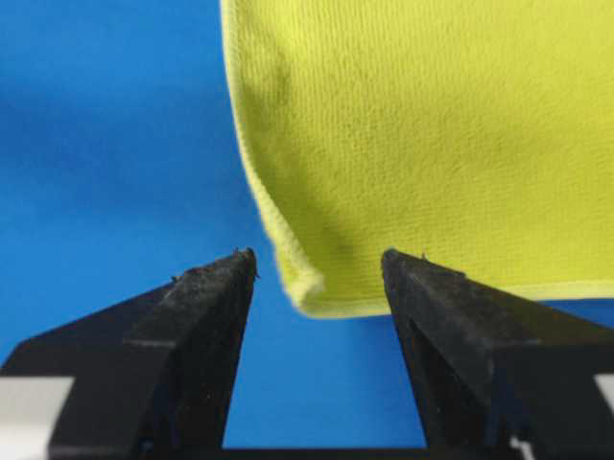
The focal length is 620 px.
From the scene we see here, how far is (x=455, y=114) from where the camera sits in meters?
0.21

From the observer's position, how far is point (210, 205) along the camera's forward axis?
22.7cm

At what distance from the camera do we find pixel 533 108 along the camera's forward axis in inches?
8.09

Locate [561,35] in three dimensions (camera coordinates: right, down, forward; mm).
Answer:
(86, -67, 206)

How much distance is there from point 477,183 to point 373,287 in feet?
0.16

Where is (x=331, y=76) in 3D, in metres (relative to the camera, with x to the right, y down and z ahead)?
(0.010, -0.055, 0.210)

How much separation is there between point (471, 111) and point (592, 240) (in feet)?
0.19

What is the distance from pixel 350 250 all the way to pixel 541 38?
95 mm

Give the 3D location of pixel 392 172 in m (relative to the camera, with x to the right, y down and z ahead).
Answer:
(0.030, -0.022, 0.208)

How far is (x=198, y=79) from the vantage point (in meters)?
0.23

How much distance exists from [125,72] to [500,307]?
0.604 feet

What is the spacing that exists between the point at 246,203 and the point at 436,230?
0.07 m

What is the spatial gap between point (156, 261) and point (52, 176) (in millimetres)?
56

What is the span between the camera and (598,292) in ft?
0.66

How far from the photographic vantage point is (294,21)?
21.2 cm

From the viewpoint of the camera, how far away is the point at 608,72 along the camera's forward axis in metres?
0.20

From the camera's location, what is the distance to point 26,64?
0.804 ft

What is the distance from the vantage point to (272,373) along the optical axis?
8.88 inches
